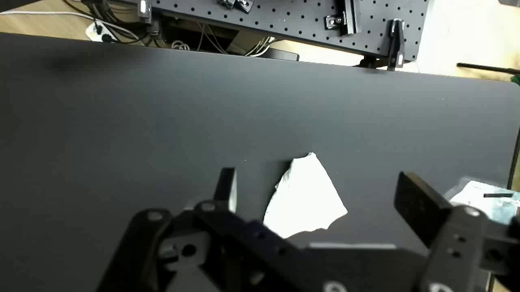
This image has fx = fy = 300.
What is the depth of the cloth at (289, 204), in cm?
68.3
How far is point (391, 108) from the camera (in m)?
0.689
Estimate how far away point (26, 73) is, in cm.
51.6
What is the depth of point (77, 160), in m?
0.561
